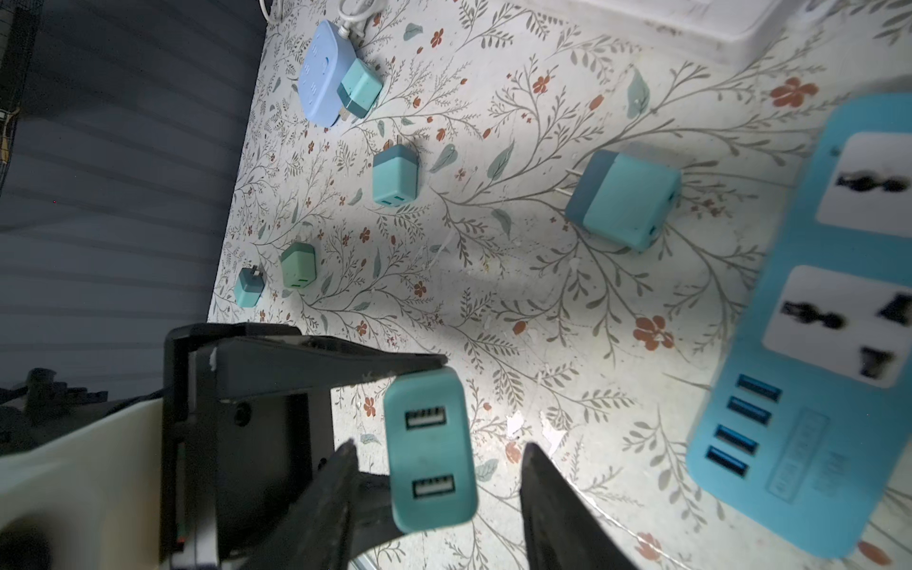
Operator: Which way should the blue power strip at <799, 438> slide to reach the nearer side edge of the photo, left or right?
Robot: right
Operator: If the camera photo were rotated 180 degrees, which side of the light blue socket cube at <397, 161> would the blue power strip appear on: right or left?
Robot: left
Operator: Suppose the light blue socket cube at <397, 161> were placed in the teal plug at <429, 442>'s spot. Would it appear larger in the camera image than it does now?
Robot: yes
Operator: If this picture were rotated 90 degrees clockwise, which of the light blue socket cube at <397, 161> or the teal plug would be further left?
Robot: the teal plug
